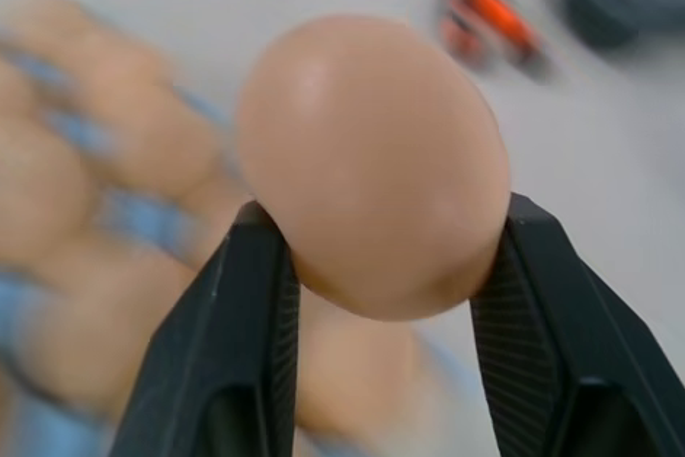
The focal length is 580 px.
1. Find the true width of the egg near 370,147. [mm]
35mm
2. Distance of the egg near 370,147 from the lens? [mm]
73mm
